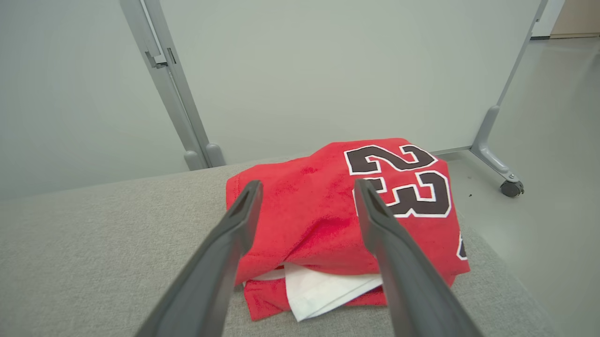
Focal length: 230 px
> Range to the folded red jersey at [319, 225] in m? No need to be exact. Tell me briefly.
Estimated at 0.19 m.
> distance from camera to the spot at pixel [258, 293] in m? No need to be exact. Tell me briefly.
Depth: 0.19 m.
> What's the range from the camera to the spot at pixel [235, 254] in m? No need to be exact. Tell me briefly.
0.07 m or so.
